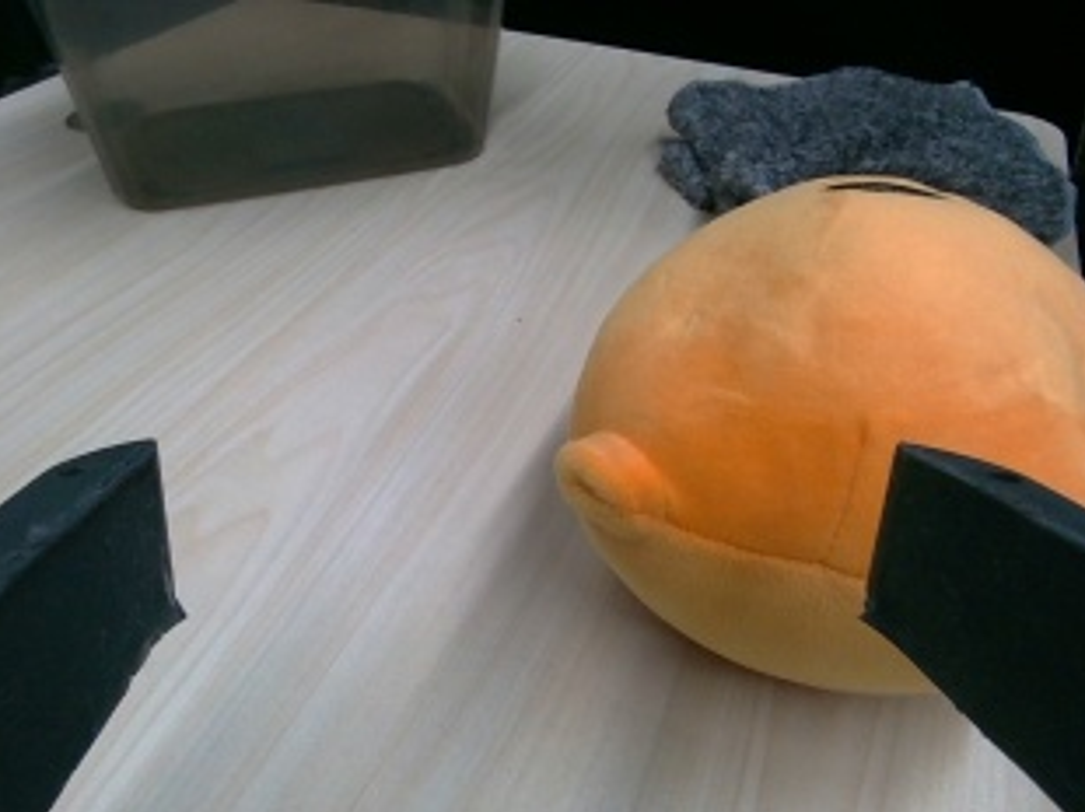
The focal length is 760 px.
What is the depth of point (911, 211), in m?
0.169
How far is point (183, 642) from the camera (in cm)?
20.7
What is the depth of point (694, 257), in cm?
19.1
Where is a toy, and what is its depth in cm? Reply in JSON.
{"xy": [845, 421], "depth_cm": 14.1}
